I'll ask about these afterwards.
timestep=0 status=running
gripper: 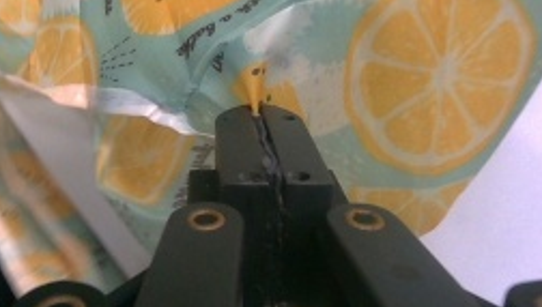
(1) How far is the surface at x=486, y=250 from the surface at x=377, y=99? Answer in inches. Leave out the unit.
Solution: 4.5
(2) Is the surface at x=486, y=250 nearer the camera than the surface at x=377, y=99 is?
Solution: no
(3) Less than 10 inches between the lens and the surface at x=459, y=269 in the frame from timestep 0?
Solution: yes
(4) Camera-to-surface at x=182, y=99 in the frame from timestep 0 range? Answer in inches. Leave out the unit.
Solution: 5.0
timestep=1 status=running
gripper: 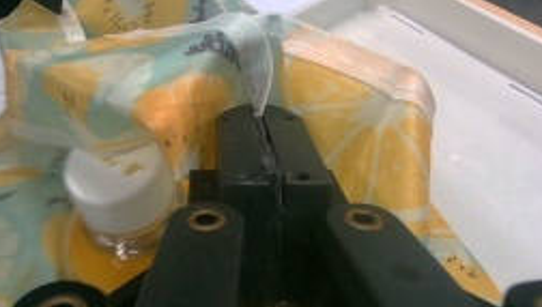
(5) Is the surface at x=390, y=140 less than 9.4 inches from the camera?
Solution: yes
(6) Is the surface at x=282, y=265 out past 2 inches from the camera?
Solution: yes
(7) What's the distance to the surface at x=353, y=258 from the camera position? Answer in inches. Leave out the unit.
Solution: 2.6
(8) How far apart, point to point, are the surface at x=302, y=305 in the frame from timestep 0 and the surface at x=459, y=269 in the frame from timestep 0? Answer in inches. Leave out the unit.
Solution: 5.5
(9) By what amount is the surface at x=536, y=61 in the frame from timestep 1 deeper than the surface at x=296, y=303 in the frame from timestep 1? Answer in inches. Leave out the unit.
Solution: 10.9
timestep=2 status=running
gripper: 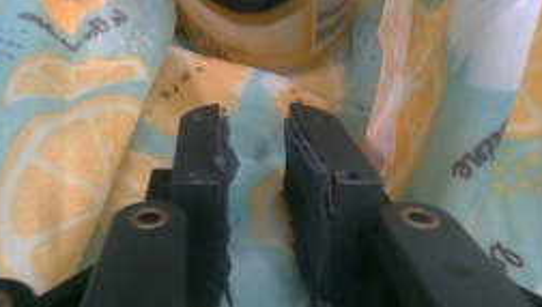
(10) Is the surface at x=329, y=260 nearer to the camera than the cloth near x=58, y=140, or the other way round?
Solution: surface at x=329, y=260
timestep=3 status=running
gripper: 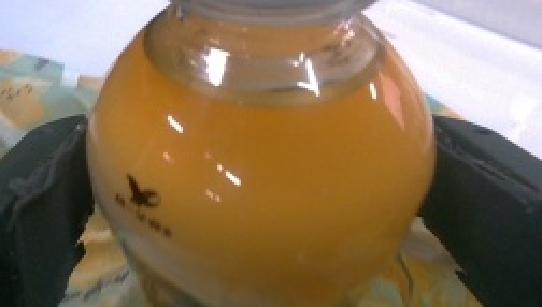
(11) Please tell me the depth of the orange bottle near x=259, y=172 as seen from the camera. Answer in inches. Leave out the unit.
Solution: 2.4
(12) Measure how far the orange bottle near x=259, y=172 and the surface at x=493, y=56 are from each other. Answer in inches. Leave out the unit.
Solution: 12.4
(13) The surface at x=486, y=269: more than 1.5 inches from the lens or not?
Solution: yes
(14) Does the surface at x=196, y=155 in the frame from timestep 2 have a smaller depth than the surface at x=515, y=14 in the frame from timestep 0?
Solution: yes
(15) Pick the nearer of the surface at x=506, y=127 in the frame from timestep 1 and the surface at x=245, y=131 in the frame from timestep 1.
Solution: surface at x=245, y=131 in the frame from timestep 1
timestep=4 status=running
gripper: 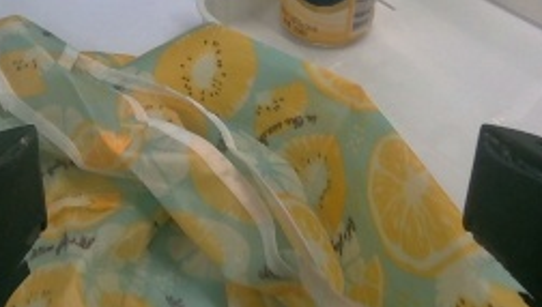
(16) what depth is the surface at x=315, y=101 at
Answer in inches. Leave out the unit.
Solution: 8.1
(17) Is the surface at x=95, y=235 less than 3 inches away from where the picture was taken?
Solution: no
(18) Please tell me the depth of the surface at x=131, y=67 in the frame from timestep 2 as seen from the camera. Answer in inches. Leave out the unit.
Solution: 4.7
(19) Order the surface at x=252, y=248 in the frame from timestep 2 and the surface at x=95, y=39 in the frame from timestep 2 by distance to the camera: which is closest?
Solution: surface at x=252, y=248 in the frame from timestep 2
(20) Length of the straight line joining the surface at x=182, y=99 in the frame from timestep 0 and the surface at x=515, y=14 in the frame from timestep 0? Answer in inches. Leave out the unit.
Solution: 3.3
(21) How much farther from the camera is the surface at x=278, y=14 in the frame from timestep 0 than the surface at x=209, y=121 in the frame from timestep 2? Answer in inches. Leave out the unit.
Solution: 0.9
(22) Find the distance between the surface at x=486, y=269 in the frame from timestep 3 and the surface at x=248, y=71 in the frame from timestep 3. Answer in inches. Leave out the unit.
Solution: 2.0
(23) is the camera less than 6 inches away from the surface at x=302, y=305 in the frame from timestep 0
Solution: yes
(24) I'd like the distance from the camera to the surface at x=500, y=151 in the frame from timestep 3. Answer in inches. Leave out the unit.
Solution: 3.3
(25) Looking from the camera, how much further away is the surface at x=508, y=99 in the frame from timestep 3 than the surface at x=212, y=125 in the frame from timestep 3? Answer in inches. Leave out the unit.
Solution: 9.2
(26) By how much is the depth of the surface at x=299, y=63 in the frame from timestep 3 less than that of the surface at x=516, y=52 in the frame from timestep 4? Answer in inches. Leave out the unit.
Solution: 9.8
